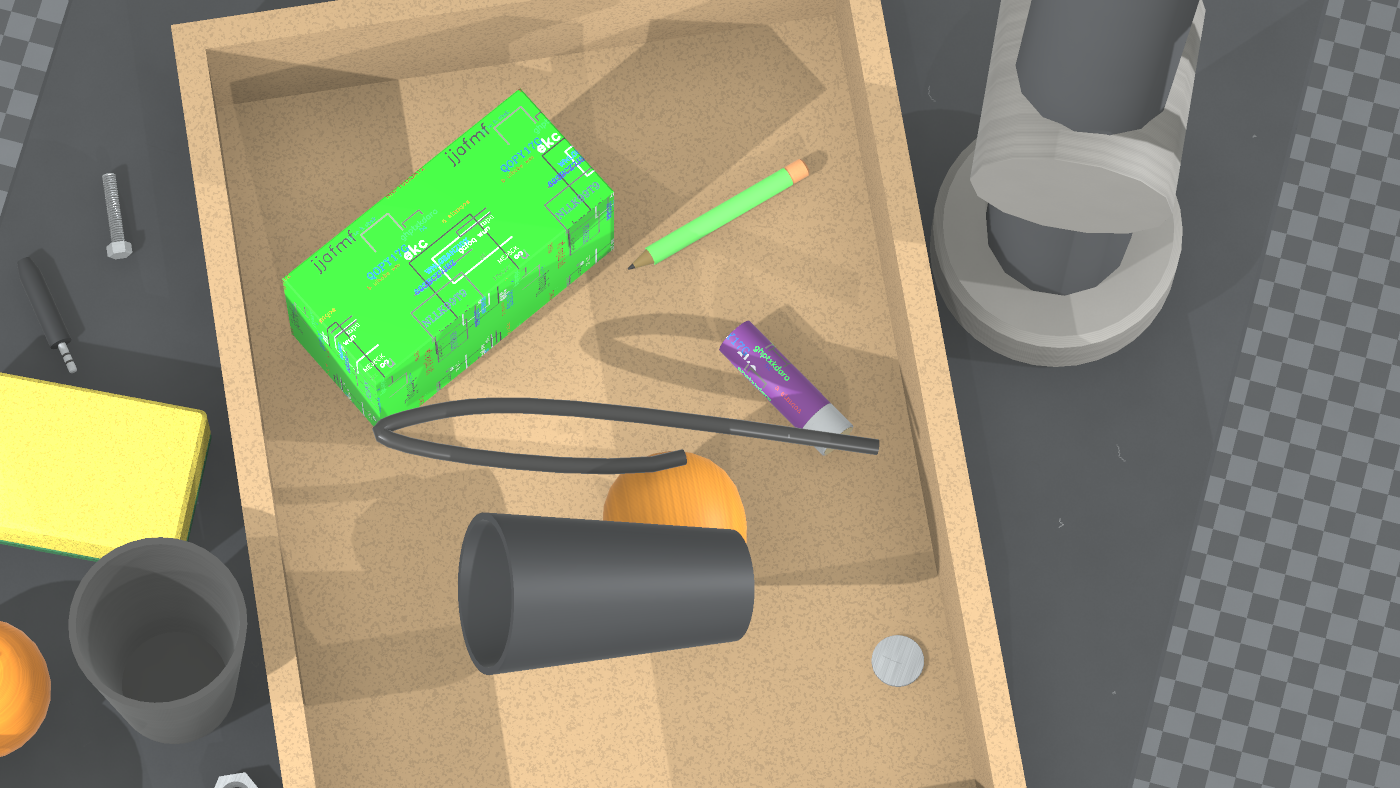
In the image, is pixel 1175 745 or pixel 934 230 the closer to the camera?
pixel 934 230

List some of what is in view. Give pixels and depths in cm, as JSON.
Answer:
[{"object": "box", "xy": [451, 260], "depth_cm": 246.7}]

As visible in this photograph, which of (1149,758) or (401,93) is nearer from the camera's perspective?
(401,93)

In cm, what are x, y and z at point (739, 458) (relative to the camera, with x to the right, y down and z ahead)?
(1.7, 2.8, 252.4)

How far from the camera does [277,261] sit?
2547 millimetres

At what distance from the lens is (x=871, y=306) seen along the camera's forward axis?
254.5 cm

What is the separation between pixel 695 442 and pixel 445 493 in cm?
10.9

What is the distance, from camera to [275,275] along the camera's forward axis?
254.5 cm

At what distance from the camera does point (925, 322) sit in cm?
246.8

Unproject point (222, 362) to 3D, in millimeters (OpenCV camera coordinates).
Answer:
(-199, -13, 2458)

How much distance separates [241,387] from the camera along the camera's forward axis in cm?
245.5

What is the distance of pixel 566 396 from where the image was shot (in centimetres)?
253.1

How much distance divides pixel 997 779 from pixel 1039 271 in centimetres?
22.5

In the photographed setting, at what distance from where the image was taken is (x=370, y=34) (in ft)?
8.250

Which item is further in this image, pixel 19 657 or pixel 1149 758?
pixel 1149 758

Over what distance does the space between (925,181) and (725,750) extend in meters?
0.270

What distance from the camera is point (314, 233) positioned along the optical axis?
2551 millimetres

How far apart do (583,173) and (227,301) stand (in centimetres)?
15.9
